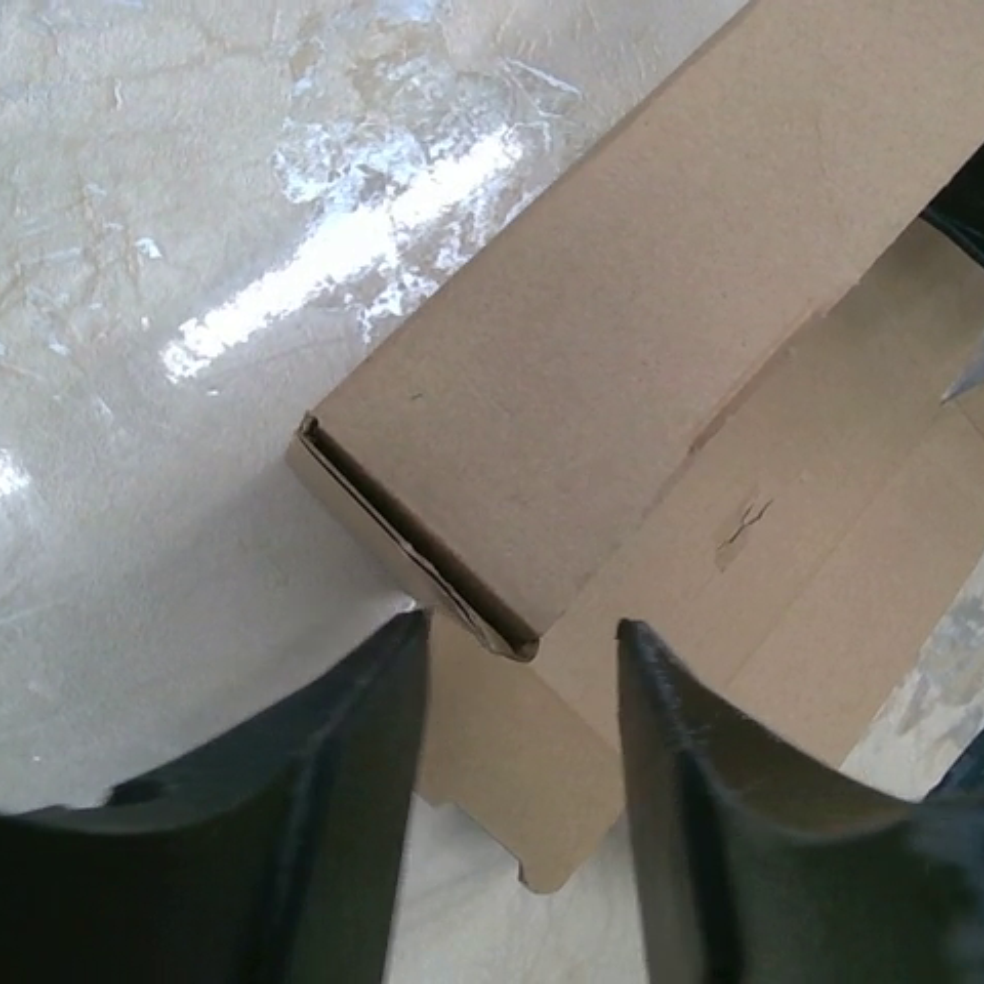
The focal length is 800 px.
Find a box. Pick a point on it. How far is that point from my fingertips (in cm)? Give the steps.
Where the fingertips would meet: pixel (520, 631), depth ≈ 14.8 cm
Box: pixel (513, 431), depth ≈ 12.1 cm
Forward = object depth − fingertip depth = 12.1 − 14.8 = -2.7 cm
Right of the fingertips ≈ 0.0 cm
Down from the fingertips ≈ -3.5 cm
Distance = √(forward² + right² + down²) = √((-2.7)² + 0.0² + (-3.5)²) = 4.4 cm
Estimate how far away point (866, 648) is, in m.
0.277
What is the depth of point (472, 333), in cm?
12.2
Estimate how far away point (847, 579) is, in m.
0.273
